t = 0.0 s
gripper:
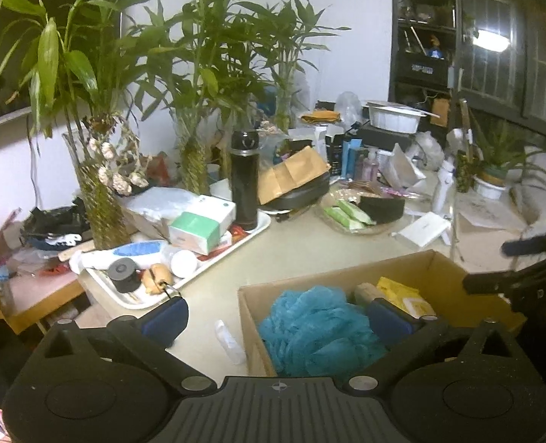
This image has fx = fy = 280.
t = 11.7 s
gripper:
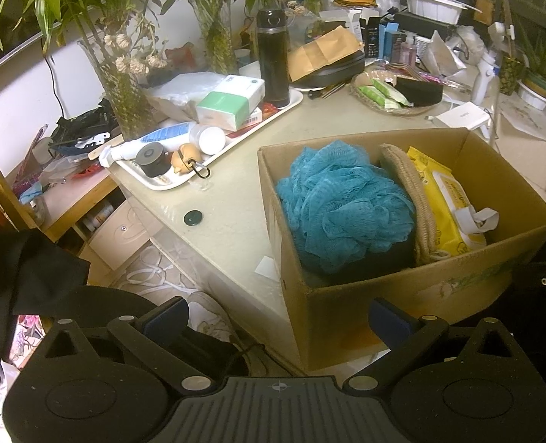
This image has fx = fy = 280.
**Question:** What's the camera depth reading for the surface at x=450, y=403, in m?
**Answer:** 0.043 metres

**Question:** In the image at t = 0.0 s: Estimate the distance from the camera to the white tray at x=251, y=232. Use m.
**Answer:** 0.680 metres

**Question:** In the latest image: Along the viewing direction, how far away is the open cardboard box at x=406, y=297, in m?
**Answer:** 0.174 metres

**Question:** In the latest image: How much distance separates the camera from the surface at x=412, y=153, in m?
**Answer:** 0.276 metres

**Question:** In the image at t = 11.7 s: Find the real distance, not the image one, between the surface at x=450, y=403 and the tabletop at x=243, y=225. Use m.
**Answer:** 0.386 metres

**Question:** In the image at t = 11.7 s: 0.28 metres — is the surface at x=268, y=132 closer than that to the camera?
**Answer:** Nope

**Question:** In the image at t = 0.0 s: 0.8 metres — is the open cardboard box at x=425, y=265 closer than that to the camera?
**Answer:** Yep

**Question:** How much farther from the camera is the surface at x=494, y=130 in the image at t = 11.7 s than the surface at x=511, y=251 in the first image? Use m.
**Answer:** 0.343 metres

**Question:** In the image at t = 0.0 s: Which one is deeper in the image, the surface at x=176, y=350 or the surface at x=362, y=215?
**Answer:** The surface at x=362, y=215

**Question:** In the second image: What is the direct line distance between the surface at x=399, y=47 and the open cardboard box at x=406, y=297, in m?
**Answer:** 0.892 metres

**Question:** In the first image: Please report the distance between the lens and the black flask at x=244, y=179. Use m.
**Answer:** 0.634 metres

